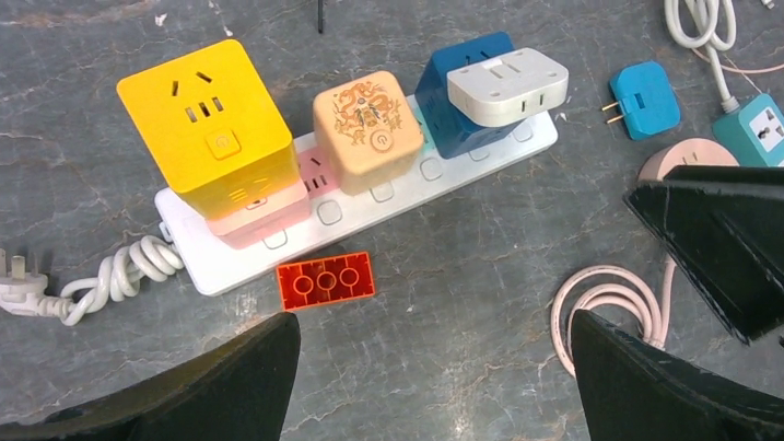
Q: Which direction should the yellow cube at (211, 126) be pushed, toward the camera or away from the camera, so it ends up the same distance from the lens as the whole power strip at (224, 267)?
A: Away from the camera.
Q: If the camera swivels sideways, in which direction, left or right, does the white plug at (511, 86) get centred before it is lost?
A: Right.
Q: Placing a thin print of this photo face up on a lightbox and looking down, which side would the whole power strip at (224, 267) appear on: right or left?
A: Left.
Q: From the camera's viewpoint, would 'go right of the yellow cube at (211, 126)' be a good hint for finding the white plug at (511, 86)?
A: Yes.
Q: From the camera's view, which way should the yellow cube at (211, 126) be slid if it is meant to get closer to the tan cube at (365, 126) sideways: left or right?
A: Right.
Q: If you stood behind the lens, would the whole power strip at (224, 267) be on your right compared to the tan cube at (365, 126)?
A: No.
